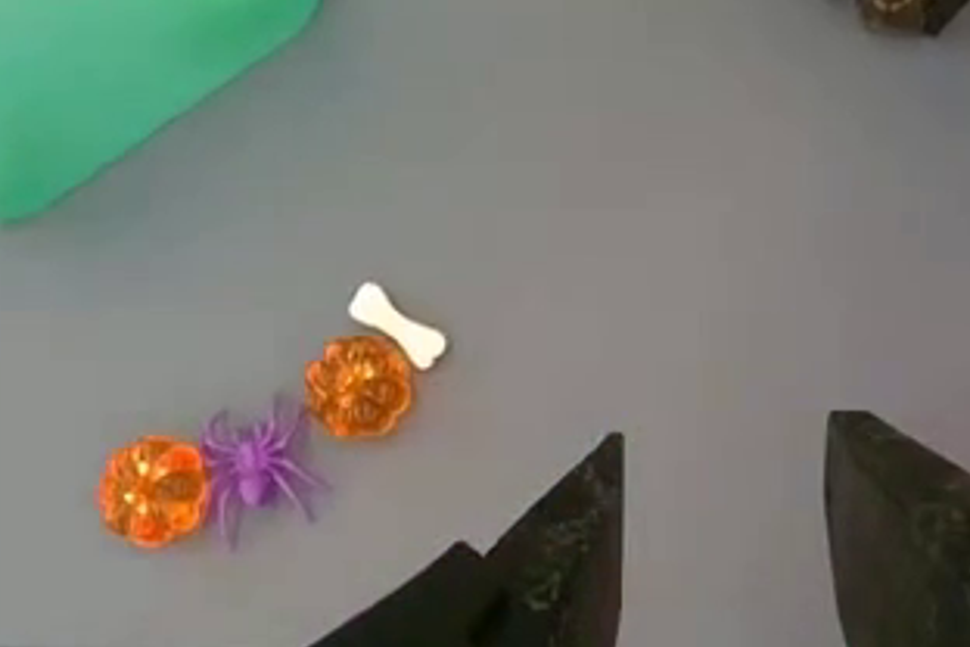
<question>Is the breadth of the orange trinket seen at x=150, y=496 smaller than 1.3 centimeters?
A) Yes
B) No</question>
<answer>B) No</answer>
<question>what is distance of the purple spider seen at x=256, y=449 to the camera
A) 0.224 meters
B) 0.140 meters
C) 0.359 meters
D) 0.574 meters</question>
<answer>A) 0.224 meters</answer>
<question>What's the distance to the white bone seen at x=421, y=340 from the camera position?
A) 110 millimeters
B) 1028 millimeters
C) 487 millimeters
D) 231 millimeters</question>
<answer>D) 231 millimeters</answer>
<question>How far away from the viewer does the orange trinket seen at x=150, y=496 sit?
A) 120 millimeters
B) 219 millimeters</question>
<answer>B) 219 millimeters</answer>
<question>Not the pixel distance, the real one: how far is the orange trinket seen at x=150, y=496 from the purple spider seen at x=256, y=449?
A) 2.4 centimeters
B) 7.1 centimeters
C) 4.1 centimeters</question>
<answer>A) 2.4 centimeters</answer>
